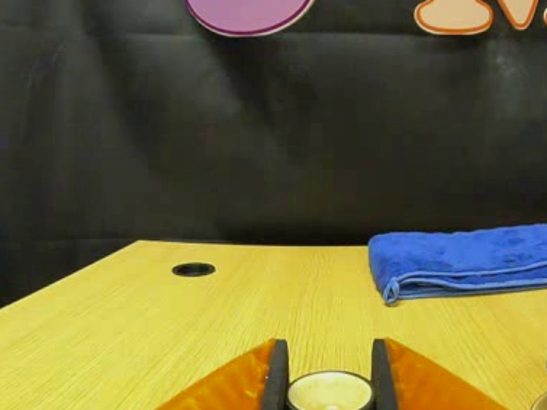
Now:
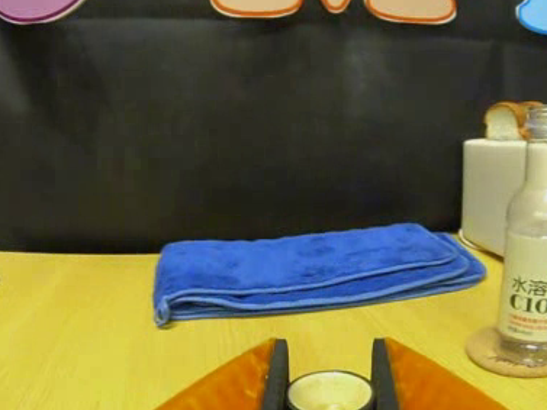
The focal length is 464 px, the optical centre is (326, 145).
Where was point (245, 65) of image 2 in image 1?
[443, 76]
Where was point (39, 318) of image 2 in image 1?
[272, 299]
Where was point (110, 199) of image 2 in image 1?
[321, 195]
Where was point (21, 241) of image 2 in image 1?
[226, 233]
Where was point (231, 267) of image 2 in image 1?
[440, 254]
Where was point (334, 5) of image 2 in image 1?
[519, 22]
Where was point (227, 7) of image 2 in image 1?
[429, 25]
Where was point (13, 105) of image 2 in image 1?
[228, 110]
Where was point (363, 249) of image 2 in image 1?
out of view
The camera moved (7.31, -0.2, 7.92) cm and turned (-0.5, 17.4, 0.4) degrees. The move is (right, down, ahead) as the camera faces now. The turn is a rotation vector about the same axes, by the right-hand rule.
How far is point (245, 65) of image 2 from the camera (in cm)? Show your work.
In image 1: (443, 76)
Lens distortion: too large to triangulate
Depth ~ 55.8 cm
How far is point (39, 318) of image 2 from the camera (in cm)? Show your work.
In image 1: (272, 299)
Lens distortion: too large to triangulate
Depth ~ 33.6 cm
